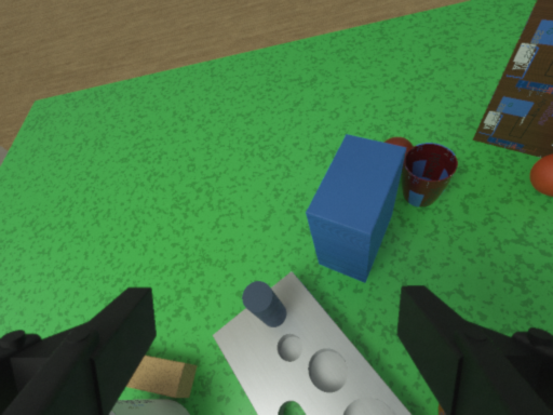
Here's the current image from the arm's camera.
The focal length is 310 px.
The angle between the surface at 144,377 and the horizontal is 0°.
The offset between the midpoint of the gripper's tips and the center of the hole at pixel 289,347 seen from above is 1.2 inches.
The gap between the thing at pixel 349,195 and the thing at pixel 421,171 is 0.7 inches.
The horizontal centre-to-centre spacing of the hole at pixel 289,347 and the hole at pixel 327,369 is 1.4 inches.
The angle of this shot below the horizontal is 57°.
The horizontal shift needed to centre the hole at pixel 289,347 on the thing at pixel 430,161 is 8.5 inches.
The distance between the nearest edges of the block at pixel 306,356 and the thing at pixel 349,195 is 1.1 inches.
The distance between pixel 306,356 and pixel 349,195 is 5.6 inches.
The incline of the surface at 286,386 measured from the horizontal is 0°.
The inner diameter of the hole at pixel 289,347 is 0.9 inches.
